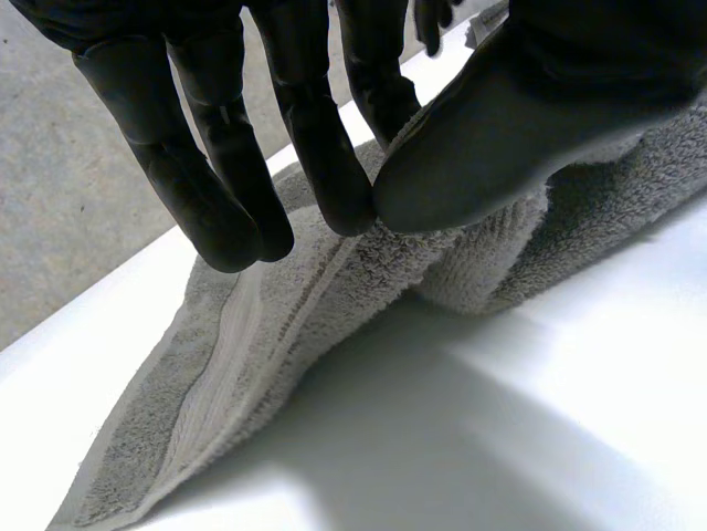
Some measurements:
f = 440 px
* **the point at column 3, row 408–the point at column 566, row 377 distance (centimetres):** 53.1
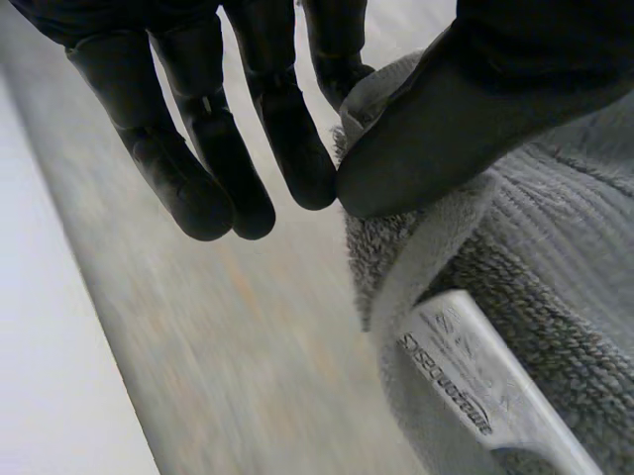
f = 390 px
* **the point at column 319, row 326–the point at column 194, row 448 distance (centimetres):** 24.0
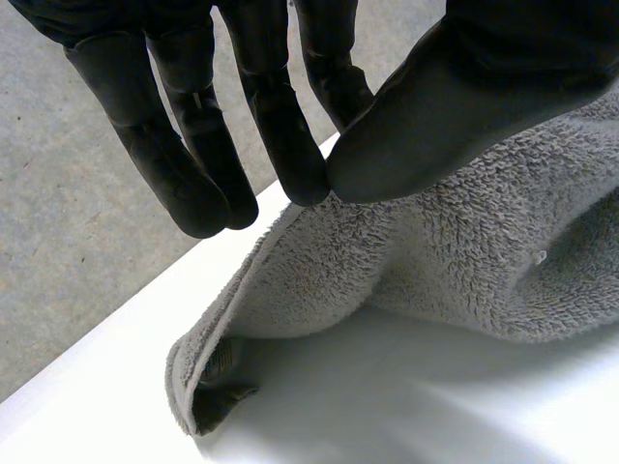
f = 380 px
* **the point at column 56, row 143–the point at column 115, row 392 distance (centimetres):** 40.4
